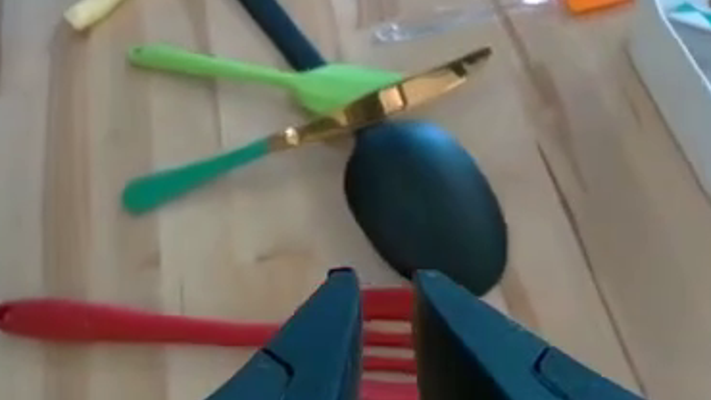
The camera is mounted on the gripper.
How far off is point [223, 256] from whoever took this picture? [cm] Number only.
35.0

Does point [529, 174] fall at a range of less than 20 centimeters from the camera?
No.

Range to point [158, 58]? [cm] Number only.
42.0

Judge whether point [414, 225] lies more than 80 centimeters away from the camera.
No.

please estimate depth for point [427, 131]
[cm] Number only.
33.4

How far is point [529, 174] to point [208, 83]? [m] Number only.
0.212

